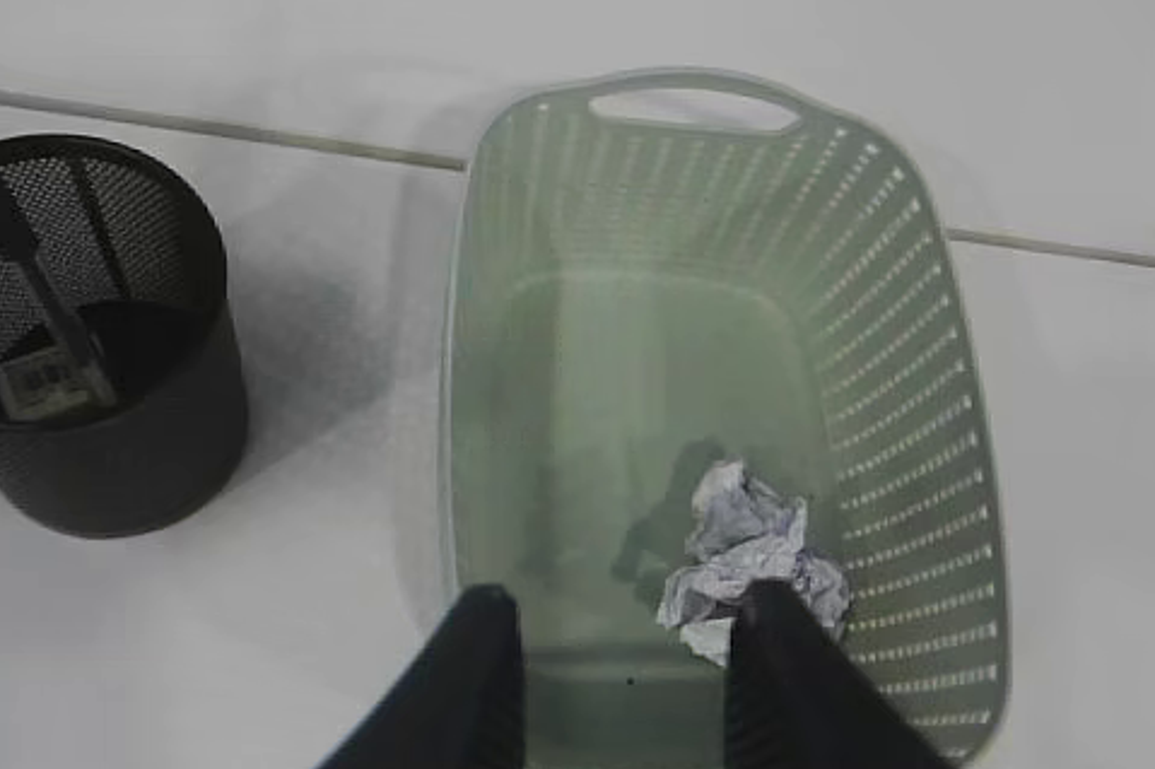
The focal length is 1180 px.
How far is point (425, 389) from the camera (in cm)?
41.1
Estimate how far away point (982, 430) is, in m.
0.347
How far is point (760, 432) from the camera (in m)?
0.428
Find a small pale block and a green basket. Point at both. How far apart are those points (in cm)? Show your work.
Small pale block: pixel (42, 386), depth ≈ 36.9 cm
Green basket: pixel (917, 442), depth ≈ 38.0 cm
Difference in the image plane ≈ 27.5 cm
Depth difference = 38.0 - 36.9 = 1.1 cm
Straight-line distance = √(difference in the image plane² + depth difference²) = √(27.5² + 1.1²) = 27.5 cm
